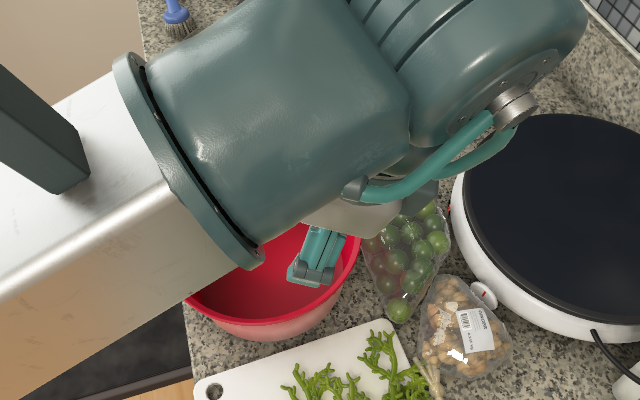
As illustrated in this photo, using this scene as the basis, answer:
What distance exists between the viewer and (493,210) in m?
0.521

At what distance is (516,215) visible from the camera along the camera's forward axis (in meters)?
0.517

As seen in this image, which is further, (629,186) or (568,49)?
(629,186)

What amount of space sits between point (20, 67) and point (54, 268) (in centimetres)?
163.8

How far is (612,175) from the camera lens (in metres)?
0.544

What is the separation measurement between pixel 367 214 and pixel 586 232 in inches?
14.05

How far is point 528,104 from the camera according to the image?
0.156 m

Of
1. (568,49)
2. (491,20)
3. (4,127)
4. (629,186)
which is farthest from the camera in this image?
(629,186)

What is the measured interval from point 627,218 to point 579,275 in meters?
0.095

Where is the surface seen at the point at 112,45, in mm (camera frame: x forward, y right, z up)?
(1507, -643, 479)

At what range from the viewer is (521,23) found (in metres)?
0.134

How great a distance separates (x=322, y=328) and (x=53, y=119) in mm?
427

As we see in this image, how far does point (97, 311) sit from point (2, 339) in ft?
0.086

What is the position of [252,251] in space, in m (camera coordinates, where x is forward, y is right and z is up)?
(0.156, -0.022, -0.016)

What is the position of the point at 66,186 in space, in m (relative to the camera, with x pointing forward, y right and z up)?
(0.137, -0.071, 0.004)

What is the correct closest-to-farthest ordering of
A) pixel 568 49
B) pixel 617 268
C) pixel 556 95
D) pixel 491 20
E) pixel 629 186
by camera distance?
pixel 491 20 < pixel 568 49 < pixel 617 268 < pixel 629 186 < pixel 556 95

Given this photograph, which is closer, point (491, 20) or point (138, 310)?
point (491, 20)

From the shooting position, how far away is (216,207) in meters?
0.137

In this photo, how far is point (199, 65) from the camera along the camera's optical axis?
140mm

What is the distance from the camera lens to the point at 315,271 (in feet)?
1.047

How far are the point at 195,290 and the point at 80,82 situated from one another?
1635 mm

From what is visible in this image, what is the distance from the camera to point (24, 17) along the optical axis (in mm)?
1361

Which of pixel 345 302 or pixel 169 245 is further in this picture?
pixel 345 302
